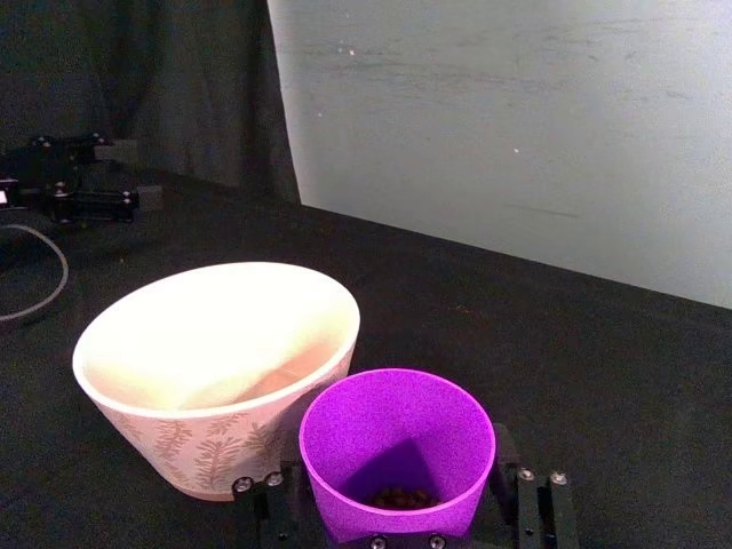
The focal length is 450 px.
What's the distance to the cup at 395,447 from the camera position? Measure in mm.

165 mm

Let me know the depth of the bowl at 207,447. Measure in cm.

17.4 cm

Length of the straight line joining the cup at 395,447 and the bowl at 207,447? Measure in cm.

7.3 cm

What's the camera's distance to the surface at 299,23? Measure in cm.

85.0 cm

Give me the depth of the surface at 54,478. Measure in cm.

23.7 cm

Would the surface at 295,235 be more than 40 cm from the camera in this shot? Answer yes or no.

yes

